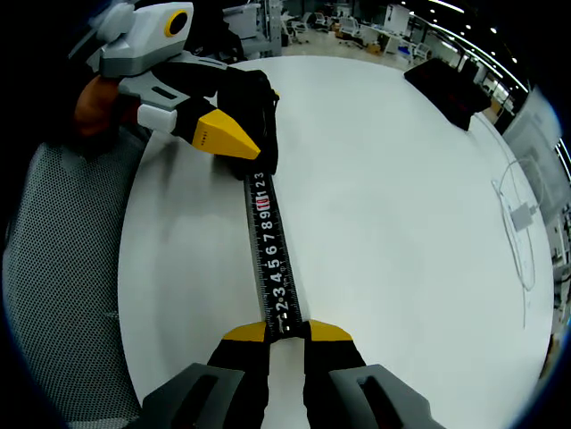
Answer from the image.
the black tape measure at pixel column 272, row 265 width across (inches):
0.9
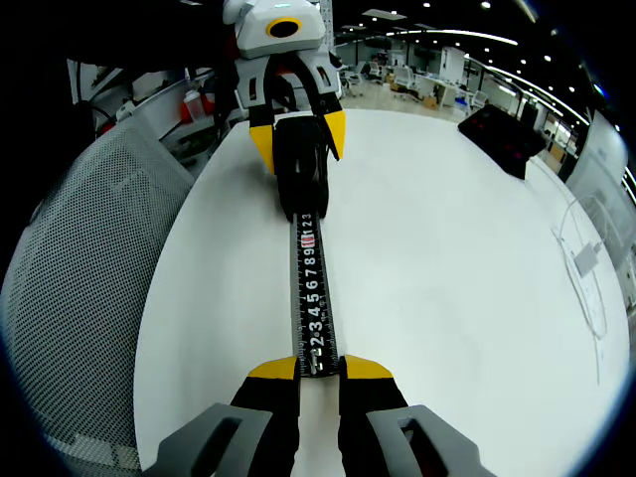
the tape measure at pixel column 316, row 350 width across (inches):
1.0
